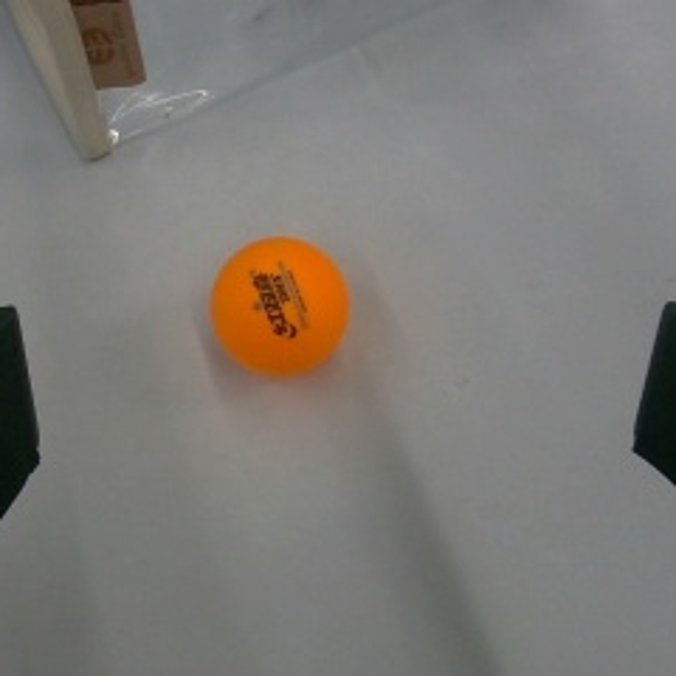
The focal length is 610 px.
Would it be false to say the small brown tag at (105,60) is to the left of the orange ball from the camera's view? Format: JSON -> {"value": "no"}
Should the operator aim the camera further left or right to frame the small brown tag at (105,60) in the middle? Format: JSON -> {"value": "left"}
